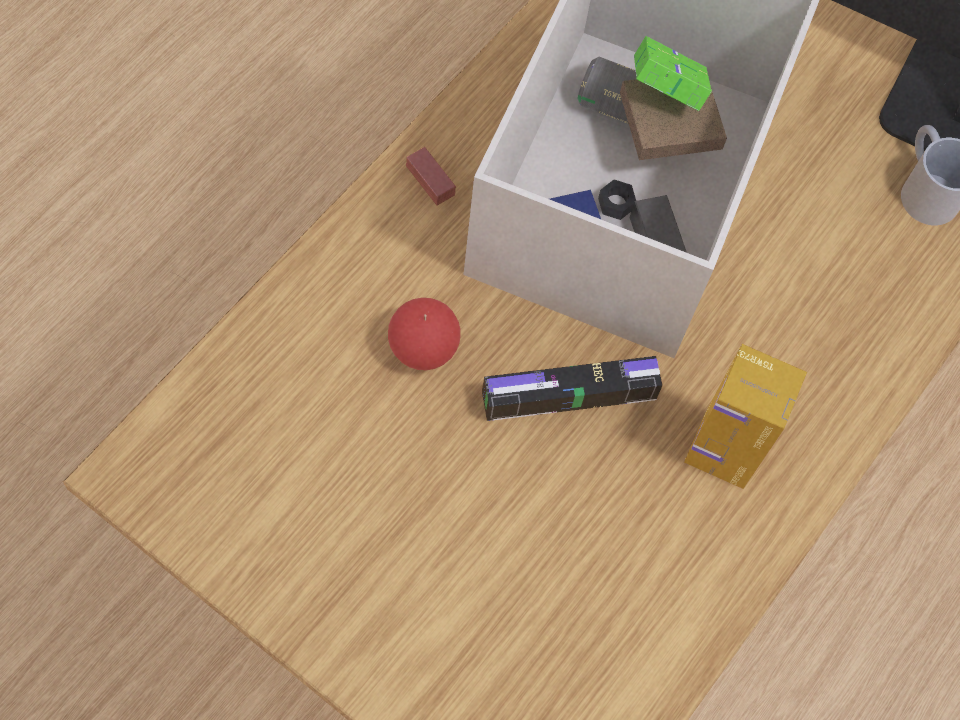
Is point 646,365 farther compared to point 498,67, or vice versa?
point 498,67

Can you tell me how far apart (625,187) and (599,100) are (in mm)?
112

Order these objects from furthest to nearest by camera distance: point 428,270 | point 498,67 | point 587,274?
point 498,67, point 428,270, point 587,274

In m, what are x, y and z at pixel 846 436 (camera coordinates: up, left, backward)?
(-0.086, -0.410, -1.681)

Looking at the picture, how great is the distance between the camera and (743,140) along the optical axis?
1827 millimetres

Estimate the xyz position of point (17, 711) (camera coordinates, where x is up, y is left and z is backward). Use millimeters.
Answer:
(-537, 706, -2293)

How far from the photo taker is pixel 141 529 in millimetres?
1589

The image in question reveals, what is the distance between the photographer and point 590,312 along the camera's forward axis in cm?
169.0

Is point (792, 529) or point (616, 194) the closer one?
point (792, 529)

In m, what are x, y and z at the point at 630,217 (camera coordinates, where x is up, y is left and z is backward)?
(0.168, -0.177, -1.768)

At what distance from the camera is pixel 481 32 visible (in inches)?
112.21

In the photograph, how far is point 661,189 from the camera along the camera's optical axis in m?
1.792

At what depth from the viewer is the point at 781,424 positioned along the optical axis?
1481mm

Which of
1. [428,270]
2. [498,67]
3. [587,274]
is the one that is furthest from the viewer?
[498,67]

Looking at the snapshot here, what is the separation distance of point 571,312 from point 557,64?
0.295m

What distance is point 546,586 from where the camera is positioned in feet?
5.218

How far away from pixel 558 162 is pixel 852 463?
49.3cm

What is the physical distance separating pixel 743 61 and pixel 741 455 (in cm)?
51.4

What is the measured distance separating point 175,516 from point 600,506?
0.456 meters

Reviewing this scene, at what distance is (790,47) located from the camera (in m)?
1.748

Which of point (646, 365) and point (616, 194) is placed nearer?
point (646, 365)

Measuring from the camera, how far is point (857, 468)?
1.666 meters

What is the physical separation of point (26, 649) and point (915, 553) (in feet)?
4.717
